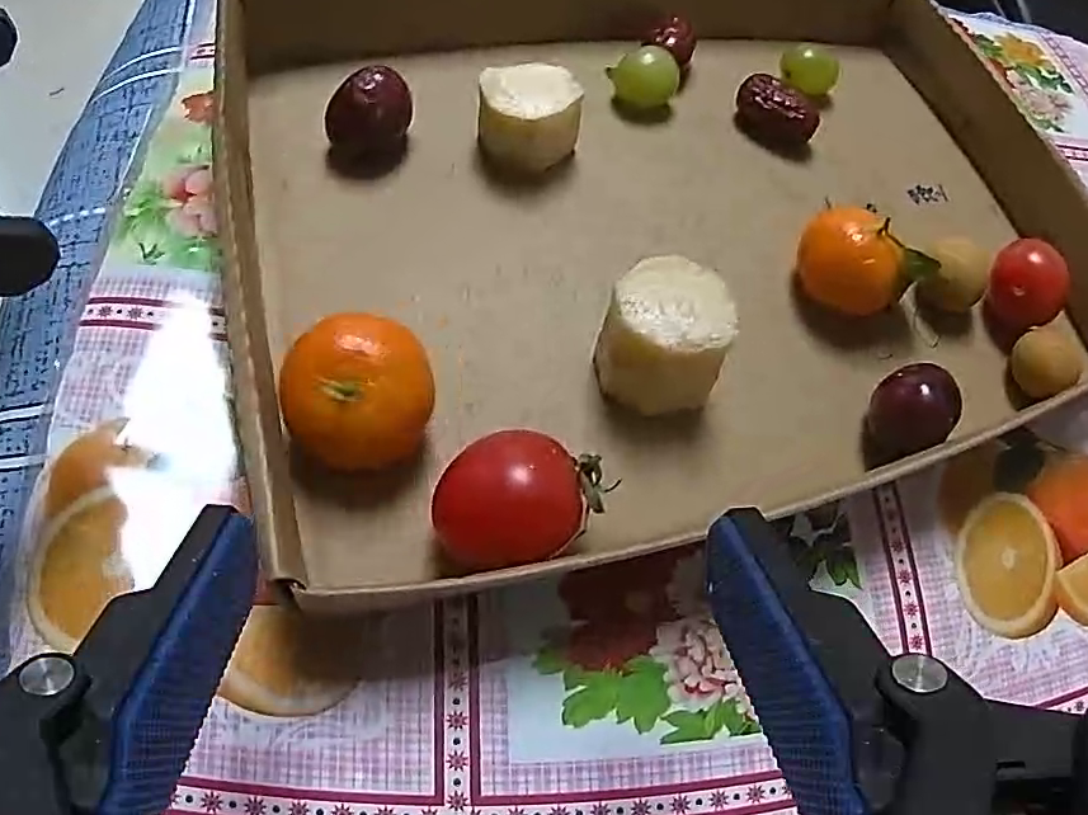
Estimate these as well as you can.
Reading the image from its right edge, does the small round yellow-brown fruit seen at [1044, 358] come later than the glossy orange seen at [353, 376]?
no
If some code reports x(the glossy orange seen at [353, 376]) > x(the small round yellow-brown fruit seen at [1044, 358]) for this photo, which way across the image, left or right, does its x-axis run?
left
